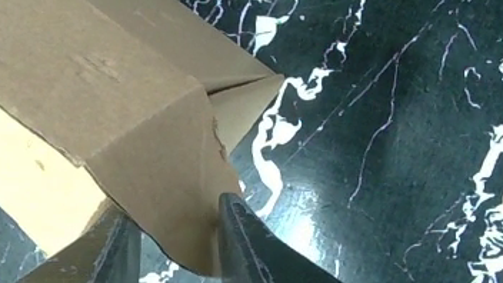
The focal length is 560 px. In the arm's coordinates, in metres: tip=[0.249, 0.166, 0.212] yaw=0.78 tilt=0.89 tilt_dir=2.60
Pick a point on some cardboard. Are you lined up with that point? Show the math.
Cardboard: pixel (72, 87)
Going straight down, the gripper lands at: (180, 200)
Error right in the picture ≈ -0.028 m
Error up in the picture ≈ 0.031 m
Picture right, in the arm's axes = (cos(yaw), sin(yaw)) = (cos(0.78), sin(0.78)) = (0.711, 0.703)
Picture up, in the arm's axes = (-sin(yaw), cos(yaw)) = (-0.703, 0.711)
Move = error right * picture right + error up * picture up = -0.028 * (0.711, 0.703) + 0.031 * (-0.703, 0.711) = (-0.042, 0.002) m
New position = tip + move = (0.249, 0.166) + (-0.042, 0.002) = (0.207, 0.168) m
Distance to move = sqrt((-0.042)^2 + 0.002^2) = 0.042 m
Lined up (within 0.02 m)? 0.042 >= 0.02, so no
